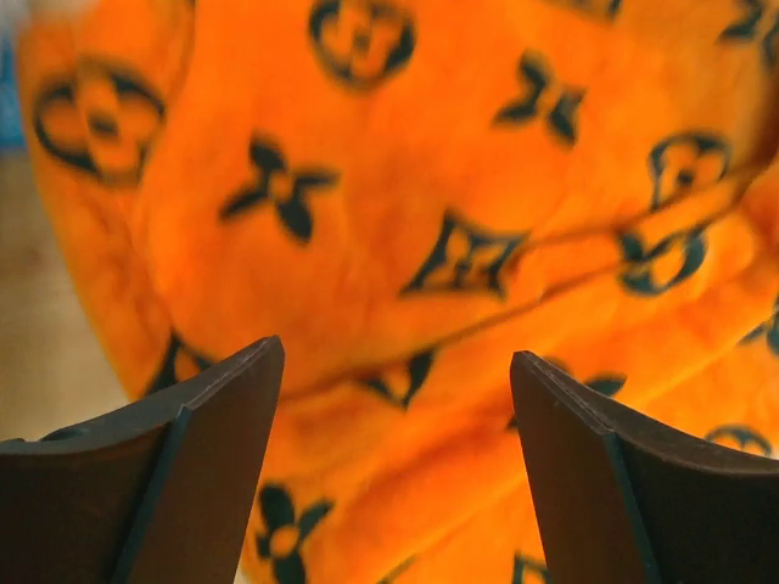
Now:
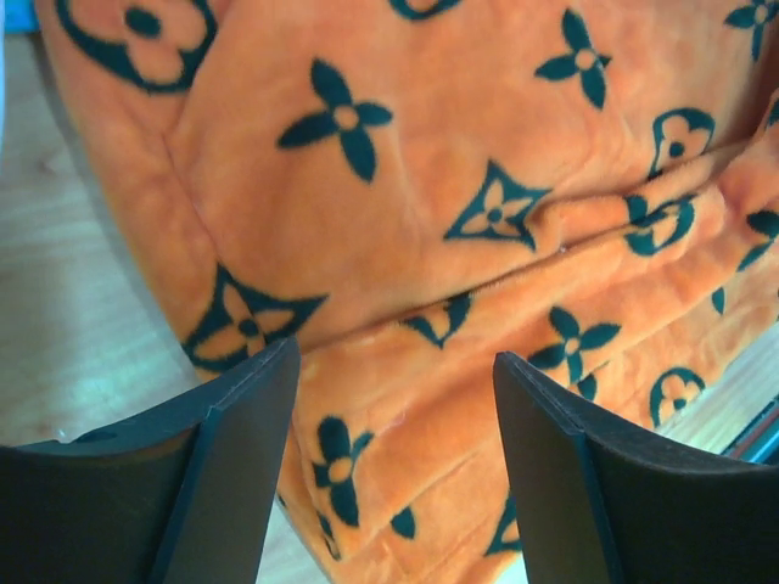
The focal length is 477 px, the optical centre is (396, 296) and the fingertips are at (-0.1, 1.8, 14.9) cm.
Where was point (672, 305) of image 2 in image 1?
[693, 352]
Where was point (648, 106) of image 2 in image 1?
[637, 136]
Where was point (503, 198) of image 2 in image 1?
[469, 248]
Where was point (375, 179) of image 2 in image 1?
[314, 241]
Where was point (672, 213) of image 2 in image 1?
[676, 247]
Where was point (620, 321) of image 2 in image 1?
[626, 372]
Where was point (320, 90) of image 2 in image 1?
[257, 164]
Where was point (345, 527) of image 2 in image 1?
out of view
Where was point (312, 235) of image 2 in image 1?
[252, 299]
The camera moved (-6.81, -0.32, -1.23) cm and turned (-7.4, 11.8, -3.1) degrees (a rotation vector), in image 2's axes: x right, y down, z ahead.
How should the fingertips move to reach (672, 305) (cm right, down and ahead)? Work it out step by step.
Same point in image 1: (693, 352)
Lens distortion: small
Corrected for the turn = (693, 352) rotated by (7.4, -11.8, 3.1) degrees = (567, 299)
Disparity in x = 567 - 672 = -105 px
Pixels from centre = 567 - 396 = 171 px
Depth = (focal length * move right - pixels from centre * move ahead) / disparity = (477 * (-6.81) - 171 * (-1.23)) / (-105) = (-3248.37 - (-210.33)) / (-105) = -3038.04 / (-105) = 28.9 cm
Right of the camera ~ 16.9 cm
Down from the camera ~ 0.6 cm
Offset = (right, down, depth) - fingertips = (16.9, 0.6, 28.9) - (-0.1, 1.8, 14.9) = (17.0, -1.2, 14.0) cm
Is that point where the fingertips would close? no
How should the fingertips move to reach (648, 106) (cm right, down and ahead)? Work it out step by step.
Same point in image 1: (637, 136)
Lens distortion: small
Corrected for the turn = (637, 136) rotated by (7.4, -11.8, 3.1) degrees = (542, 91)
Disparity in x = 542 - 648 = -106 px
Pixels from centre = 542 - 396 = 146 px
Depth = (focal length * move right - pixels from centre * move ahead) / disparity = (477 * (-6.81) - 146 * (-1.23)) / (-106) = (-3248.37 - (-179.58)) / (-106) = -3068.79 / (-106) = 29.0 cm
Right of the camera ~ 15.5 cm
Down from the camera ~ -11.7 cm
Offset = (right, down, depth) - fingertips = (15.5, -11.7, 29.0) - (-0.1, 1.8, 14.9) = (15.6, -13.5, 14.1) cm
Is that point where the fingertips would close? no
